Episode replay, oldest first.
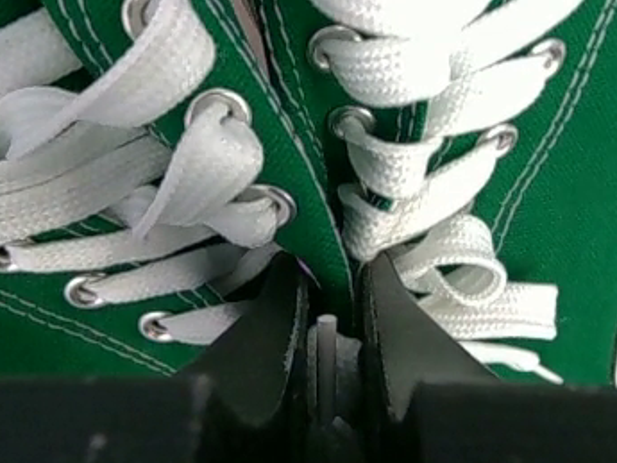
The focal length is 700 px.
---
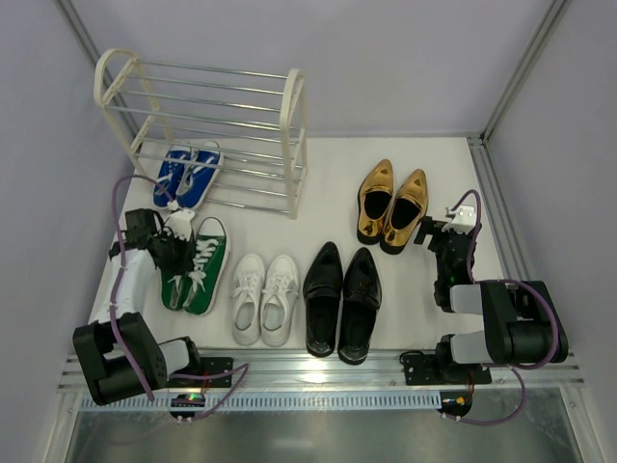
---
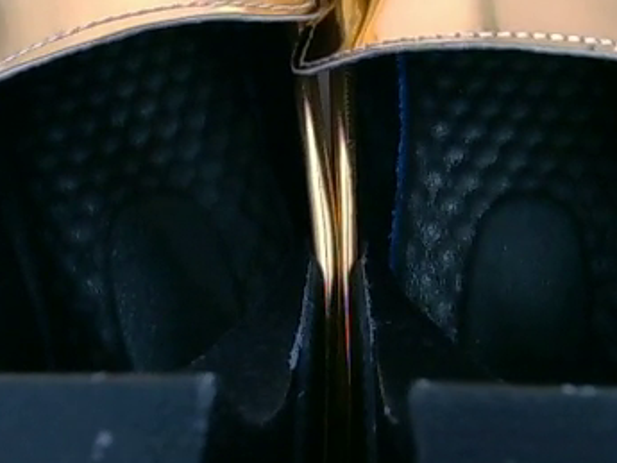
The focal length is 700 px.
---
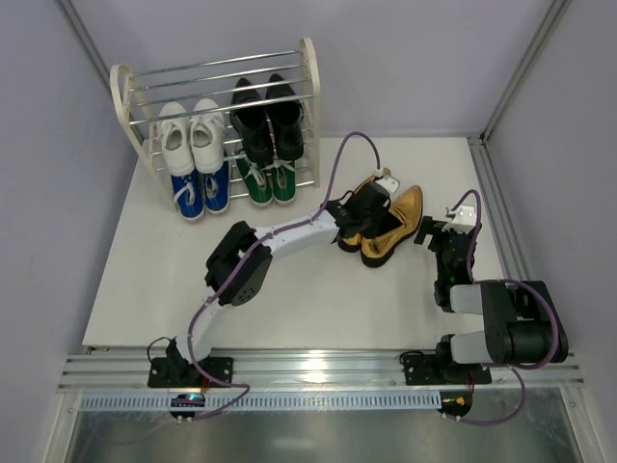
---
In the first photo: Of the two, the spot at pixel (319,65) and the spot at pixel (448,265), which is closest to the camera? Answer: spot at pixel (319,65)
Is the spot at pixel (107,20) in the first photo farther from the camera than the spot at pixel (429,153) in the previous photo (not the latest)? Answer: Nope
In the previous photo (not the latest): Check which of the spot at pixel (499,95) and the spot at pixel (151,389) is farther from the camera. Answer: spot at pixel (499,95)
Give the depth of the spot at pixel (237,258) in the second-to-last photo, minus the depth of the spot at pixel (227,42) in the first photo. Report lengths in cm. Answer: 3.8
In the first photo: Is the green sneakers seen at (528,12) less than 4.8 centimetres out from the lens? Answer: Nope
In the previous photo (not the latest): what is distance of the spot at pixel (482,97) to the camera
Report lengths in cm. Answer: 14.6
